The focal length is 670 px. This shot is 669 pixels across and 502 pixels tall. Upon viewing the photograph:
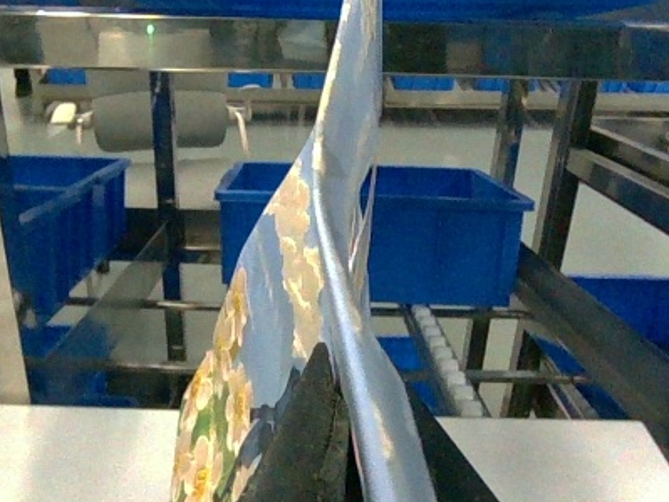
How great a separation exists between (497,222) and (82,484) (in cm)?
66.4

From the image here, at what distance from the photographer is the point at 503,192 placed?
3.486 feet

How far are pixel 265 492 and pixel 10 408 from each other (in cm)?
61.0

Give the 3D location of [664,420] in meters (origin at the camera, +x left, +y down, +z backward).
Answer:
(-0.353, 0.181, -0.754)

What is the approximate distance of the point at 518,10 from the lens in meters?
0.49

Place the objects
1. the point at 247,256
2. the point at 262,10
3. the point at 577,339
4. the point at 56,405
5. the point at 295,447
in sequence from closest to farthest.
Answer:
the point at 295,447 → the point at 247,256 → the point at 262,10 → the point at 56,405 → the point at 577,339

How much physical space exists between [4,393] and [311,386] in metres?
0.60

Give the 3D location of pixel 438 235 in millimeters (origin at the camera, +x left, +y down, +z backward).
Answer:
(-150, -23, -988)

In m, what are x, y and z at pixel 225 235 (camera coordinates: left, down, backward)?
(0.160, -0.022, -0.984)

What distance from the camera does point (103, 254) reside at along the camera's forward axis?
3.599 feet

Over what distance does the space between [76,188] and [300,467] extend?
3.146 ft

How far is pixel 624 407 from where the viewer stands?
79.3cm

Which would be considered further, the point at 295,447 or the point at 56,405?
the point at 56,405

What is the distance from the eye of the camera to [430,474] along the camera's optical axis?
74 millimetres

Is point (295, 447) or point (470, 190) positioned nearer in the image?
point (295, 447)

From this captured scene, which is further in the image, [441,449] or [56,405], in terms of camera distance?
[56,405]

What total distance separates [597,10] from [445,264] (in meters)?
0.53

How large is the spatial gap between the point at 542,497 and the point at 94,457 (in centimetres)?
36.5

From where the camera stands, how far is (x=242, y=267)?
15.6cm

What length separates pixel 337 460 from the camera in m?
0.07

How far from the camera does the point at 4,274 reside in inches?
21.10

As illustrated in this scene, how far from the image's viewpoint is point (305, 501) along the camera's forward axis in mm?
69

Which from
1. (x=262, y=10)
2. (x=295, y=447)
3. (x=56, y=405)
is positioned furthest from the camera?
(x=56, y=405)
